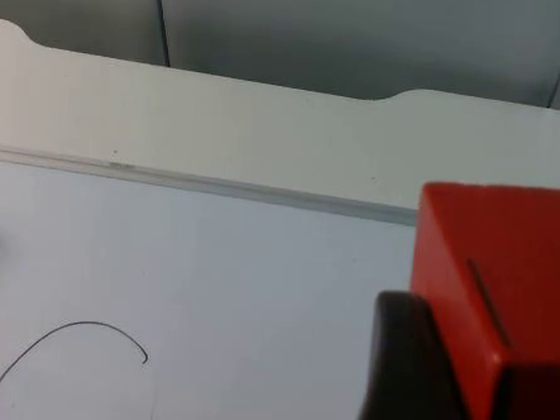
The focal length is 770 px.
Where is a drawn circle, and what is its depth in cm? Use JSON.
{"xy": [66, 363], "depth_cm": 52.9}
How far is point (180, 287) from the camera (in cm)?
57.4
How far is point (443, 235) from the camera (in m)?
0.11
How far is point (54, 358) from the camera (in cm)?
53.2
